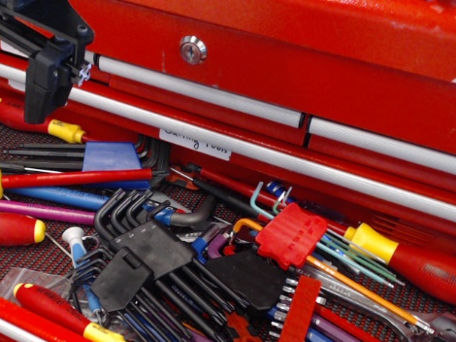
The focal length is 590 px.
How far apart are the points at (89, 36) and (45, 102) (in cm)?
4.6
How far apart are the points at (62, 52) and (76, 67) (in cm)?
0.9
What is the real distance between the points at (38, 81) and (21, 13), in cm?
3.3
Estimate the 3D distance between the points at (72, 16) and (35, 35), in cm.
2.6
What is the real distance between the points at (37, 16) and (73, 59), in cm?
2.6
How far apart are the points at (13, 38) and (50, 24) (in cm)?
3.3
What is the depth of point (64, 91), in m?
0.327
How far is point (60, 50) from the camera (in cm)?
28.7
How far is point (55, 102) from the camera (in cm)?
33.0
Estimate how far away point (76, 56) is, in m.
0.288
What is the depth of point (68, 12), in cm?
28.7
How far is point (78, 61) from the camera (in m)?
0.290
